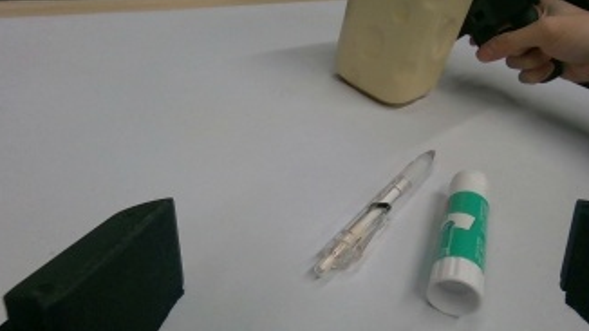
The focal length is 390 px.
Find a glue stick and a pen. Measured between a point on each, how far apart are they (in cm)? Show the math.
Glue stick: at (456, 279), depth ≈ 17.9 cm
Pen: at (340, 254), depth ≈ 19.6 cm
Offset across the image ≈ 5.3 cm
Depth offset = 19.6 - 17.9 = 1.7 cm
Total distance = √(offset across the image² + depth offset²) = √(5.3² + 1.7²) = 5.6 cm
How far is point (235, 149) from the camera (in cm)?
25.3
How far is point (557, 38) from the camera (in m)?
0.34
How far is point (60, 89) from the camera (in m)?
0.26
